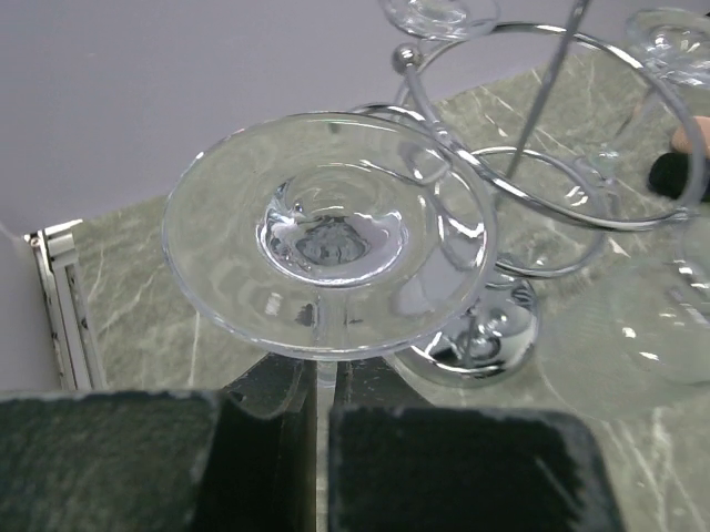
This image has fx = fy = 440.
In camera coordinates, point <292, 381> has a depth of 86 mm.
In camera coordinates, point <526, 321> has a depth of 395 mm.
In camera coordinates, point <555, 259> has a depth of 445 mm.
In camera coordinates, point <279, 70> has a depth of 446 mm.
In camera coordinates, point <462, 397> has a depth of 367 mm.
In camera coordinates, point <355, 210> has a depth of 142 mm.
